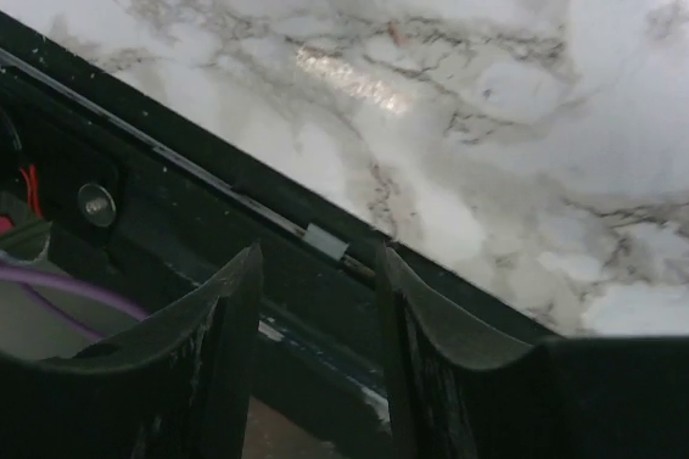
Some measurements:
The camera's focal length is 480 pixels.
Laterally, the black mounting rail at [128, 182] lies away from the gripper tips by 12.6cm to the left.
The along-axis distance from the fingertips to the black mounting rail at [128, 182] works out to 12.2cm.
